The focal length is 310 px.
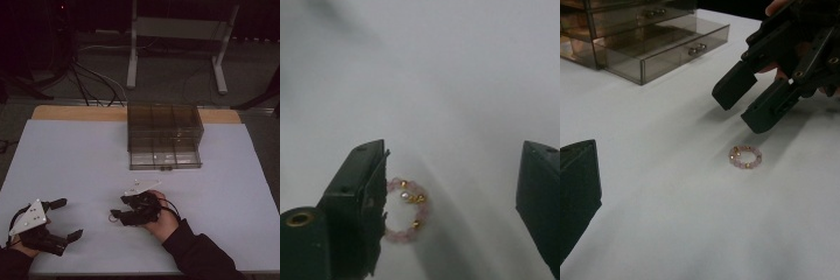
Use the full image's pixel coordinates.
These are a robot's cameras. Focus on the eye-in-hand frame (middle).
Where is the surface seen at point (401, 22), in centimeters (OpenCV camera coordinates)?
(-1.2, -7.4, 19.7)

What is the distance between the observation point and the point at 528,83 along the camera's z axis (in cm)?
15.6

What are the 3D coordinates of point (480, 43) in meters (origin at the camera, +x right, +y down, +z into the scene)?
(0.035, -0.055, 0.176)

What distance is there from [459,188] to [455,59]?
0.078 m

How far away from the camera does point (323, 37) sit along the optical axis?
0.654 ft

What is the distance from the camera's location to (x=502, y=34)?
0.178 metres

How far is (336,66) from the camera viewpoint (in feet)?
0.601

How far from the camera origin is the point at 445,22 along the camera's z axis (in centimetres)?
19.1

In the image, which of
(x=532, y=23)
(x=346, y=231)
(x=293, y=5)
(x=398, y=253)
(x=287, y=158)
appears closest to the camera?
(x=346, y=231)

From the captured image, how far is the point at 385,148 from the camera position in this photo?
14.7cm

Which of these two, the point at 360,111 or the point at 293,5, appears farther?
the point at 293,5

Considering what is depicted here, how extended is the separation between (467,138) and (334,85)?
0.268 ft

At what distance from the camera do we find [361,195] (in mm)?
73

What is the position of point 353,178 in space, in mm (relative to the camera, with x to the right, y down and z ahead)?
(-17, 10, 77)

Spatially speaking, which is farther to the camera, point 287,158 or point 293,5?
point 293,5

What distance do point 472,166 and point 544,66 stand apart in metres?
0.070

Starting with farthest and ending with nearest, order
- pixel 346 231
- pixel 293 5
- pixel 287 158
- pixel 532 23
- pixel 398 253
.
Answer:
pixel 293 5 → pixel 532 23 → pixel 287 158 → pixel 398 253 → pixel 346 231

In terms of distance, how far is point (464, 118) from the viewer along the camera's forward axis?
150mm

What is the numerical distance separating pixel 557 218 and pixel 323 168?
10.7 cm

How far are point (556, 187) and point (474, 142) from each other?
67 millimetres

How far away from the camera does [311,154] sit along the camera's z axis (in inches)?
5.97

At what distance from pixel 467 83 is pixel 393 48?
0.171 feet
